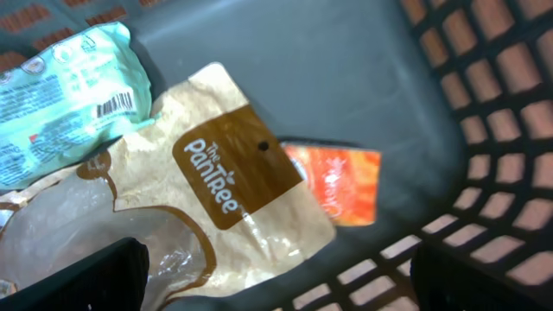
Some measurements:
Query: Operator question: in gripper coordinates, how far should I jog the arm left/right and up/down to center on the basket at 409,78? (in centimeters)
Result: It's 10.8 centimeters right and 2.9 centimeters up in the gripper's frame.
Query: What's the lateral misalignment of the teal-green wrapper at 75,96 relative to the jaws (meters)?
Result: Close to 0.132 meters left.
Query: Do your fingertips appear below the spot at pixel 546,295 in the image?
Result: No.
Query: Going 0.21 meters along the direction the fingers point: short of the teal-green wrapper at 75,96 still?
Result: no
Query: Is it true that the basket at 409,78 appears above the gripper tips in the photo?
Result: Yes.
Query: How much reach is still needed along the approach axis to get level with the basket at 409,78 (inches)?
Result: Around 6.4 inches forward.
